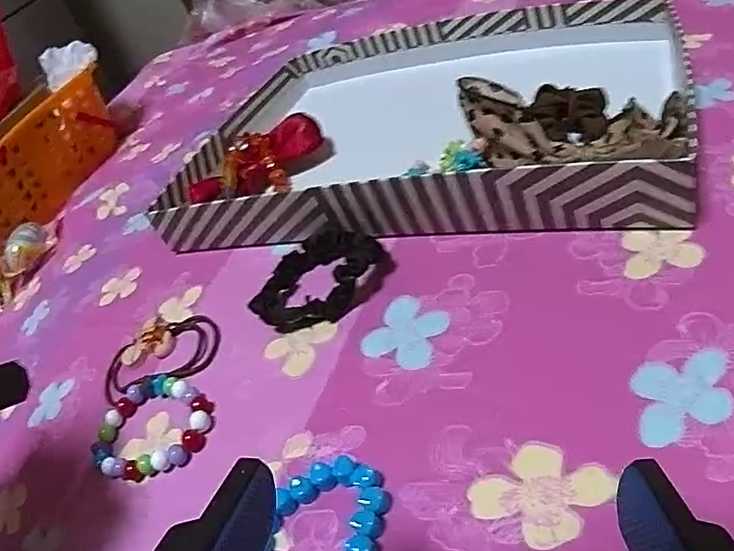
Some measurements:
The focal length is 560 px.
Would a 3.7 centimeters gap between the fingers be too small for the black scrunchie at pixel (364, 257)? Yes.
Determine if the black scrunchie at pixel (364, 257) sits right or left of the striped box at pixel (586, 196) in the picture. Left.
